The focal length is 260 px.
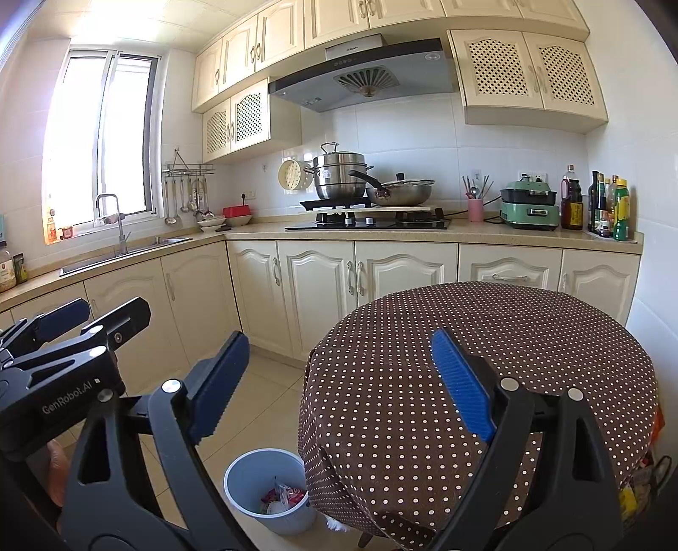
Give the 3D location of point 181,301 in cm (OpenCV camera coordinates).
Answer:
(-81.6, 20.7, 114.8)

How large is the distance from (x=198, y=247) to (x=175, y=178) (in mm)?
767

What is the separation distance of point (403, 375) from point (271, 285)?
3.639ft

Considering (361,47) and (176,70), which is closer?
(361,47)

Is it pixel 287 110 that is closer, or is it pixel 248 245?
pixel 248 245

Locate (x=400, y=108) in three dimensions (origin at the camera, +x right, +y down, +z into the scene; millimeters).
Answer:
(346, -889, 1302)

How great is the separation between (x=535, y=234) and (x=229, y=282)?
1537 millimetres

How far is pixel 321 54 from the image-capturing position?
3.556 ft

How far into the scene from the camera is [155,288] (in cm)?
101.2

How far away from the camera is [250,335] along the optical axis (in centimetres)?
151.8

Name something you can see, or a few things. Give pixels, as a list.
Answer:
- blue bin [268, 483]

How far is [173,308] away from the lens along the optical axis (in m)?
1.103

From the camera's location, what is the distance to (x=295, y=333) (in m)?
1.320

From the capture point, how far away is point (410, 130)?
1.312 m

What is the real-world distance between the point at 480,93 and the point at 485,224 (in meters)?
0.589

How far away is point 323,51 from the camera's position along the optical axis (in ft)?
3.476

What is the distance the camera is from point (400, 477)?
0.500ft

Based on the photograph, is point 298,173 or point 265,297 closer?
point 265,297
